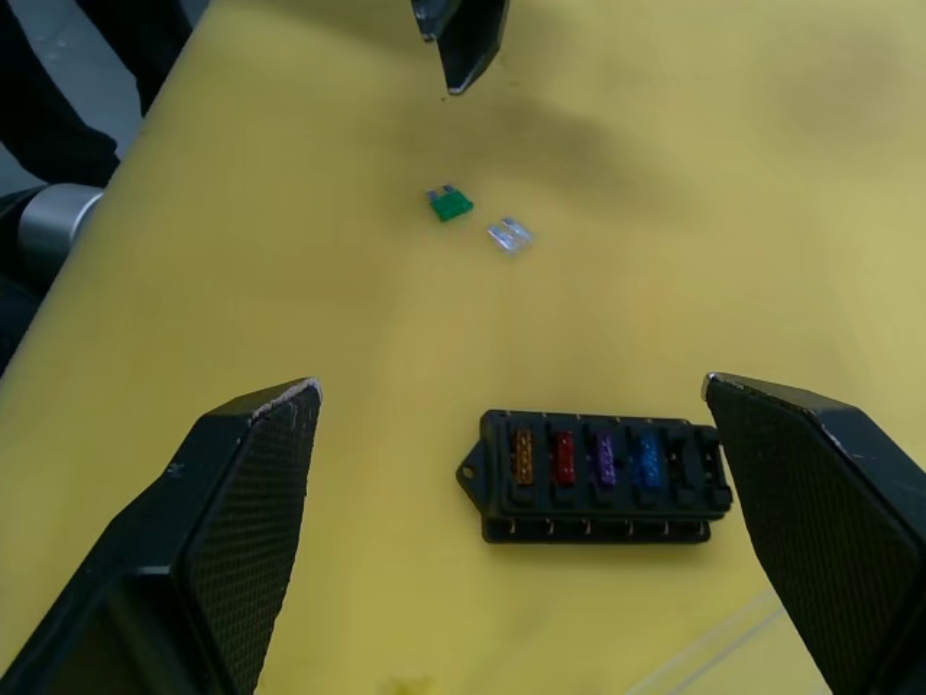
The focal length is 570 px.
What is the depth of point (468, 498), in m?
0.215
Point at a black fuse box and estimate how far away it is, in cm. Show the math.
Pixel: (547, 477)
Edges: (594, 416), (594, 542)
Size in the image = 542 - 416 = 126 px
Physical size ≈ 4.5 cm
Depth = focal length * physical size / size in the image = 570 * 4.5 / 126 = 20.4 cm
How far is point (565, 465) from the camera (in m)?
0.197
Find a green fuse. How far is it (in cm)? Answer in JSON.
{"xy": [449, 201], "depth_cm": 26.6}
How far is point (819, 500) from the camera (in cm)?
7.1
